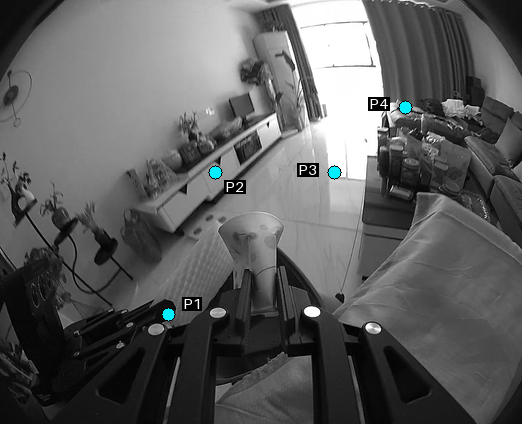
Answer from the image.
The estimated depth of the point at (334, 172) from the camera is 1.72 meters.
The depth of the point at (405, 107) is 1.70 meters.
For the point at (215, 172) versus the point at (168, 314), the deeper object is the point at (215, 172).
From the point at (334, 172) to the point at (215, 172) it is 1.08 meters.
